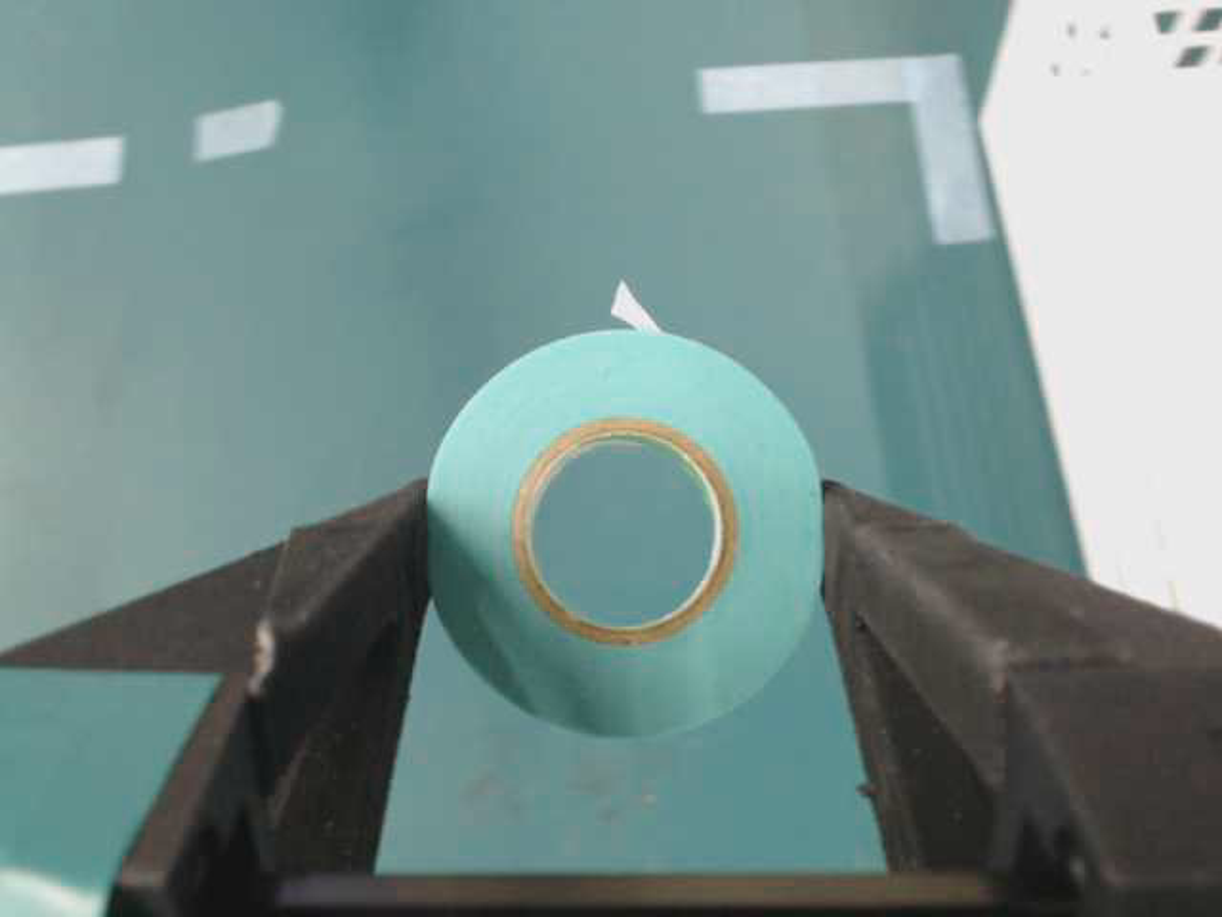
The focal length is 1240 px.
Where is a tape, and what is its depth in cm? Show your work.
Position in the image: (669, 673)
Edge pixels: (619, 331), (631, 734)
Span in the image = √((631 - 619)² + (734 - 331)²) = 403 px
Physical span ≈ 5.2 cm
Depth = focal length · physical span / span in the image = 1240 · 5.2 / 403 = 16.0 cm
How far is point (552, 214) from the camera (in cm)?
39.7
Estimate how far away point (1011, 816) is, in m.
0.098
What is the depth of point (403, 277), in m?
0.390
